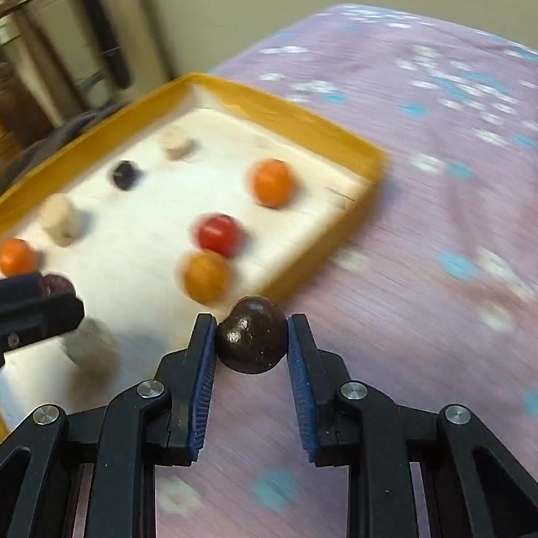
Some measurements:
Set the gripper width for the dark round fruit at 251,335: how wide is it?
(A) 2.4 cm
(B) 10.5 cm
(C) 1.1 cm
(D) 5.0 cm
(A) 2.4 cm
